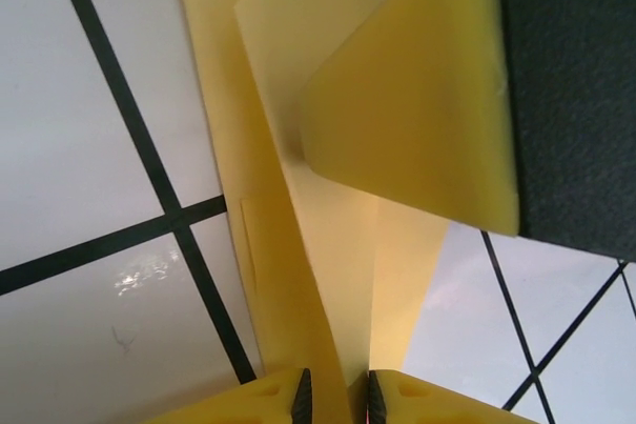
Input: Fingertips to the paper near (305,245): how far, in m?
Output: The paper near (305,245) lies roughly 0.034 metres from the fingertips.
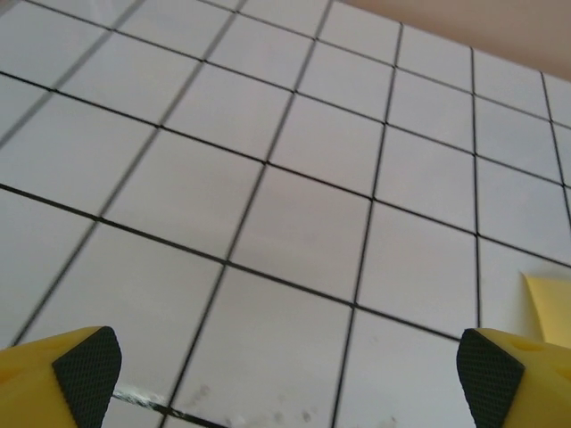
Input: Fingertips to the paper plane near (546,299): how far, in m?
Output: The paper plane near (546,299) lies roughly 0.297 metres from the fingertips.
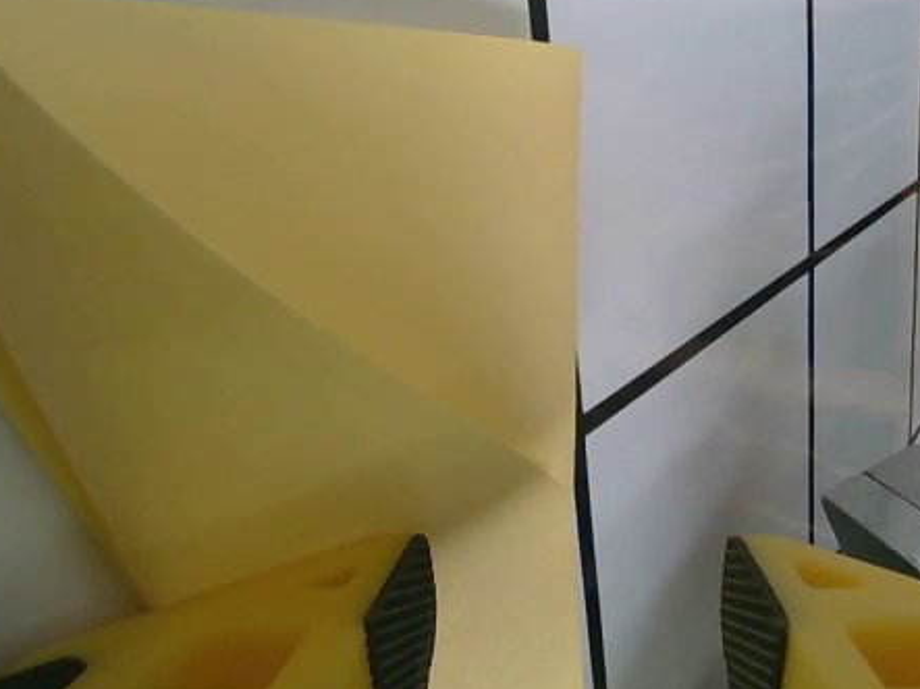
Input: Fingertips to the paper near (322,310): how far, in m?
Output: The paper near (322,310) lies roughly 0.041 metres from the fingertips.
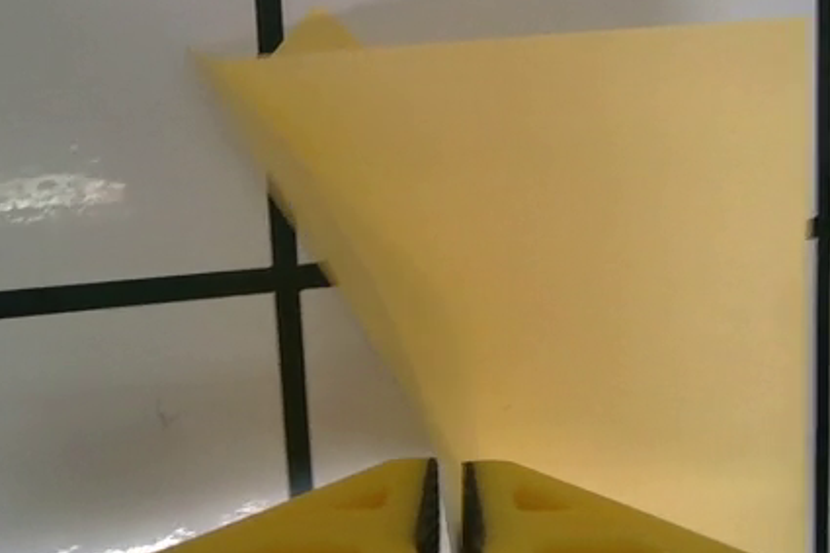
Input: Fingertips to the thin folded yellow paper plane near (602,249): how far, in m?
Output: The thin folded yellow paper plane near (602,249) lies roughly 0.052 metres from the fingertips.
